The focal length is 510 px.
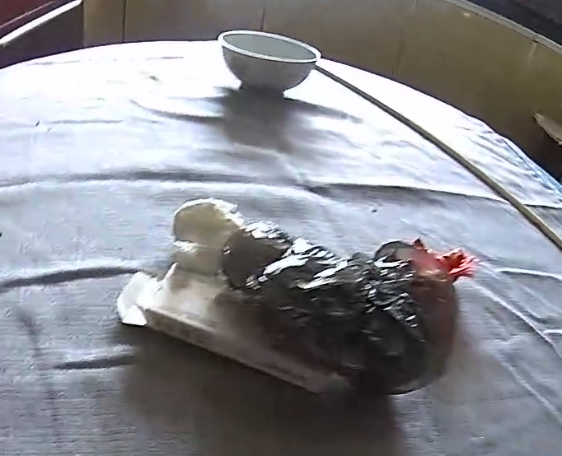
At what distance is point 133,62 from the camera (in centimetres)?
61.6

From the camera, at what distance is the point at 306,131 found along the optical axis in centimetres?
52.7

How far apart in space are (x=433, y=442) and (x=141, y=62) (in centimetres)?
55.8

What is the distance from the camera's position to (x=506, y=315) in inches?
14.29

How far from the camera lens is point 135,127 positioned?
0.46m

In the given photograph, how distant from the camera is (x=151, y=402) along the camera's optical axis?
0.23 m

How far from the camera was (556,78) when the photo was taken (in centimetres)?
149.8

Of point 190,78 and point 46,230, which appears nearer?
point 46,230

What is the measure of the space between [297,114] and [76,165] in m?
0.26

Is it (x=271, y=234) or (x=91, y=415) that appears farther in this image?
(x=271, y=234)

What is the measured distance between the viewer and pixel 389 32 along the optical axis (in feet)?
4.91

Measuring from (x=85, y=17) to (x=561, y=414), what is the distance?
1288 mm

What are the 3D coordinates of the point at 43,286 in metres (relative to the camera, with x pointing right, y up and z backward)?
(-0.140, -0.031, -0.276)

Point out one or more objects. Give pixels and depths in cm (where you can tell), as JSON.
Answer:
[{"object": "red wrapper", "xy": [440, 263]}, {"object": "white flat packet", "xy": [215, 323], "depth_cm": 25.8}, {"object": "white bowl", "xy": [269, 58], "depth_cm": 54.1}, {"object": "long thin stick", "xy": [487, 177], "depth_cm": 55.7}, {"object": "crumpled black plastic bag", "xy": [347, 306], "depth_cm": 23.9}, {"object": "white wad", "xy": [203, 221], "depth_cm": 30.1}]

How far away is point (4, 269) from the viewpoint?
0.920 feet

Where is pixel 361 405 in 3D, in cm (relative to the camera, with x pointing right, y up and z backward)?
(4.6, -9.3, -26.1)

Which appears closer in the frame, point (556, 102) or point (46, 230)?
point (46, 230)
